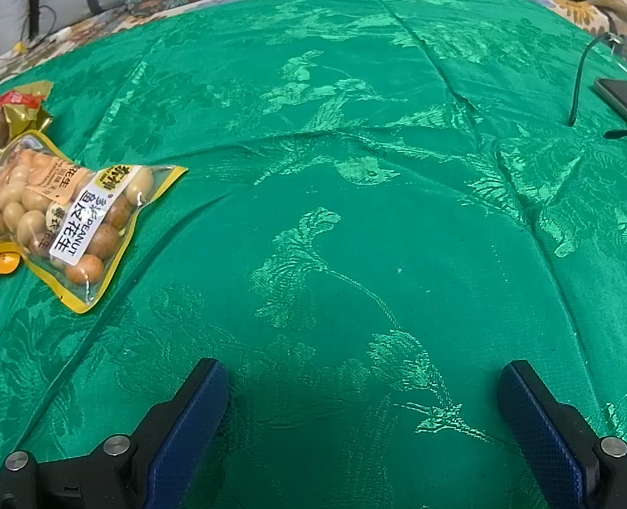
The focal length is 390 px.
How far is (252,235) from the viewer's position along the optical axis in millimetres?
162

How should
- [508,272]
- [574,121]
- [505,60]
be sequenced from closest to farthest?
[508,272], [574,121], [505,60]

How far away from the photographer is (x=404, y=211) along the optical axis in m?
0.16

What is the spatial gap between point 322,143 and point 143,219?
9.9 centimetres

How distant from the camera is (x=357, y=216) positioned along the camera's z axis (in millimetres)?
163

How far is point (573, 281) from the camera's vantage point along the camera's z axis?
13.0cm

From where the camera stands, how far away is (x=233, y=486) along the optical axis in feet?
0.33

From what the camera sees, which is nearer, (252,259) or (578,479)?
(578,479)

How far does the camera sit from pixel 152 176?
0.616 ft

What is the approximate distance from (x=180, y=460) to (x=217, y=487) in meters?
0.03

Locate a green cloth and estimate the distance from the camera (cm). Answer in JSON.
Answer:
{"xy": [364, 198], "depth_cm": 16.9}

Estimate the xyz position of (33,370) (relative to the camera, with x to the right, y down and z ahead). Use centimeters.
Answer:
(-12.2, 4.8, 13.0)

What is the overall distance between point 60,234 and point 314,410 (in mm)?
136

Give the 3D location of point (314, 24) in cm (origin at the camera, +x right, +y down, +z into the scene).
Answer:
(-0.5, -21.9, 32.7)

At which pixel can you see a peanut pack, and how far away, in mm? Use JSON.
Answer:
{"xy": [62, 223], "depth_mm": 154}

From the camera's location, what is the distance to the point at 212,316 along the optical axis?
13.9 cm

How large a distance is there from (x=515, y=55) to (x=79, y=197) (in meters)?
0.33

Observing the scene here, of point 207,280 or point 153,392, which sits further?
point 207,280

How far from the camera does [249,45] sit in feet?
1.00
